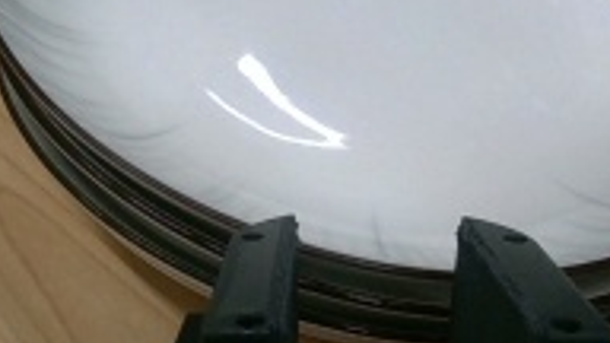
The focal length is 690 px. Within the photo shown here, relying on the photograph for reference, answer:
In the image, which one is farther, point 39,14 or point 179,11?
point 179,11

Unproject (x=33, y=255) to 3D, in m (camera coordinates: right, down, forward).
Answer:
(-0.059, 0.018, 0.148)

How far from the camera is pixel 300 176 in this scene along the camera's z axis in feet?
0.538

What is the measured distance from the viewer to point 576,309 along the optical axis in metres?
0.075

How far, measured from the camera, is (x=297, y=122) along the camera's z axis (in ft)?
0.571

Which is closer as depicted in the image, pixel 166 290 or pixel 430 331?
pixel 430 331

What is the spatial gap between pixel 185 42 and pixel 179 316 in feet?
0.236

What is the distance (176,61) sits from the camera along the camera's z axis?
17.5cm

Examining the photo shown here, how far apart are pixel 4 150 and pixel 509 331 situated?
0.131 m

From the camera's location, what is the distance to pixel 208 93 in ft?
0.571

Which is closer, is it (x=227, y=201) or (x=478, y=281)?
(x=478, y=281)

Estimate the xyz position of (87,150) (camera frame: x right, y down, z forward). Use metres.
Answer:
(-0.034, -0.003, 0.110)

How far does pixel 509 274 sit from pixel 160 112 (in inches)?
4.08

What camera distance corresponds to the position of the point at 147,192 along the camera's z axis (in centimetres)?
10.8

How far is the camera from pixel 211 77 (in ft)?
0.578

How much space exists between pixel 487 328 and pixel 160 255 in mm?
56

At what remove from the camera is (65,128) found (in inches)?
4.40
